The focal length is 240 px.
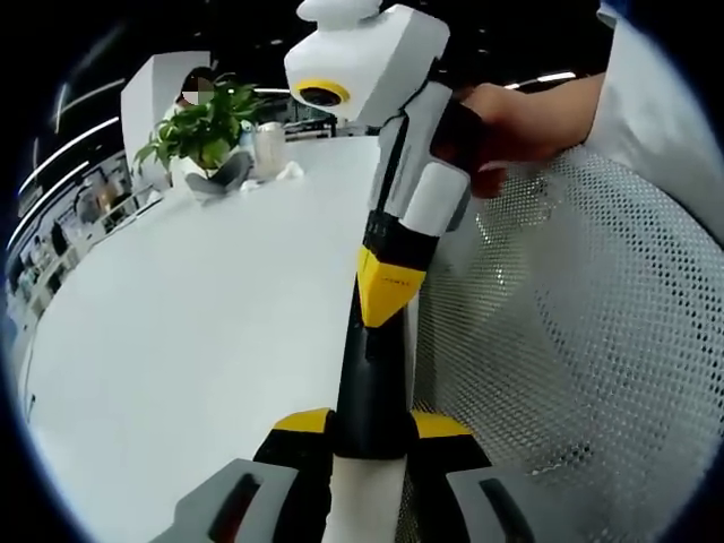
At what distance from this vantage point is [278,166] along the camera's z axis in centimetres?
49.4

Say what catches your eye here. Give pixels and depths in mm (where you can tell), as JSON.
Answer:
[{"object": "white mesh chair", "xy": [588, 317]}, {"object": "black remote", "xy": [371, 373], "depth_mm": 111}, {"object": "potted plant", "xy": [204, 129], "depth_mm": 357}, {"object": "white table", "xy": [204, 339], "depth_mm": 161}]

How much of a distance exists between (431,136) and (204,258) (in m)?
0.30

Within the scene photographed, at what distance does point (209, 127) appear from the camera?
36.4 cm

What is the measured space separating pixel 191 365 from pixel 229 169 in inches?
21.55

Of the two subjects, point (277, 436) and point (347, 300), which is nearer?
point (277, 436)

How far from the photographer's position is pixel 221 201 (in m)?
0.42

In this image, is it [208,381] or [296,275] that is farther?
[296,275]

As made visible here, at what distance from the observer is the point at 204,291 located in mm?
206

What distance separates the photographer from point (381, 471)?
0.10 meters

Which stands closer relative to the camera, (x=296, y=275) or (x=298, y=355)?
(x=298, y=355)

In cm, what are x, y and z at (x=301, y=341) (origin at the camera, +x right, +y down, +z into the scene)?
(-5.4, 3.7, 16.7)

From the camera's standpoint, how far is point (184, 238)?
304 mm

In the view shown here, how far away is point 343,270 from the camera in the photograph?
22.9cm

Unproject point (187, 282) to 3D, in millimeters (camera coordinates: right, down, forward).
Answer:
(-222, -10, 218)

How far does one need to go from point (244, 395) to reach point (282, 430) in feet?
0.24

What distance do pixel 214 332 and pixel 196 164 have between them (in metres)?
0.54

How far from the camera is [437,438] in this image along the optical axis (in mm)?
78
